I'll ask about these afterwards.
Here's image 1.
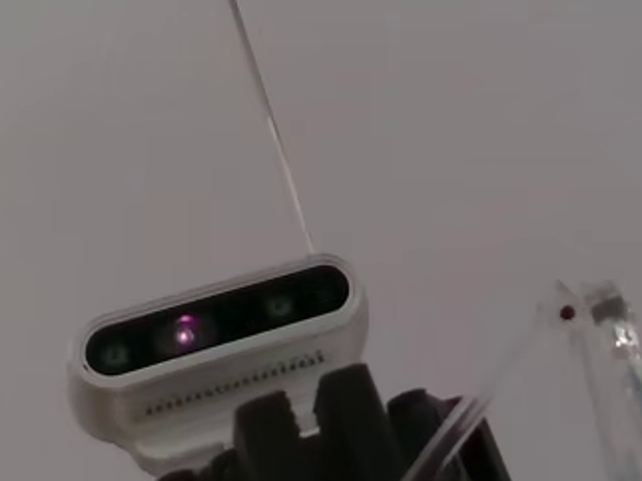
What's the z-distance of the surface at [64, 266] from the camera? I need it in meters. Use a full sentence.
From the lens, the surface at [64, 266] is about 0.724 metres away.
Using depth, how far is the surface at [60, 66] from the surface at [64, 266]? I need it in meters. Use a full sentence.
Measured point to point, the surface at [60, 66] and the surface at [64, 266] are 0.119 metres apart.
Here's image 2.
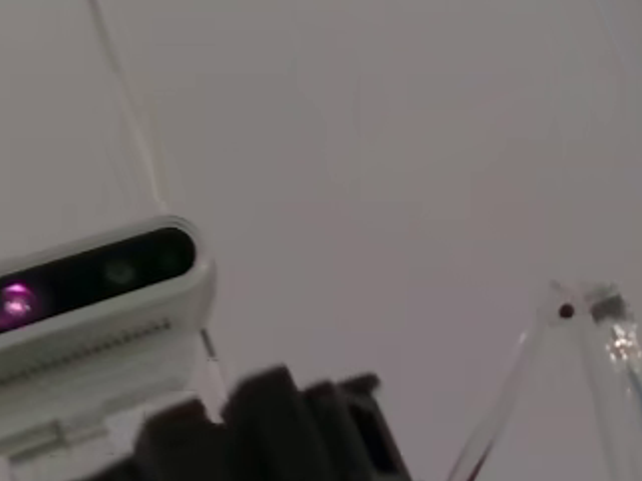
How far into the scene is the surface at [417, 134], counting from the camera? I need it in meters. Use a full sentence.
The surface at [417, 134] has a depth from the camera of 0.737 metres.
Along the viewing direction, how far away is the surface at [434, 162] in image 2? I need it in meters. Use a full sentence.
The distance between the lens and the surface at [434, 162] in image 2 is 0.738 metres.
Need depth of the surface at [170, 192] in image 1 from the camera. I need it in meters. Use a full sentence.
The range from the camera to the surface at [170, 192] in image 1 is 0.731 metres.
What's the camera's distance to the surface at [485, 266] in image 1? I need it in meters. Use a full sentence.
In camera coordinates, the surface at [485, 266] in image 1 has a depth of 0.739 metres.
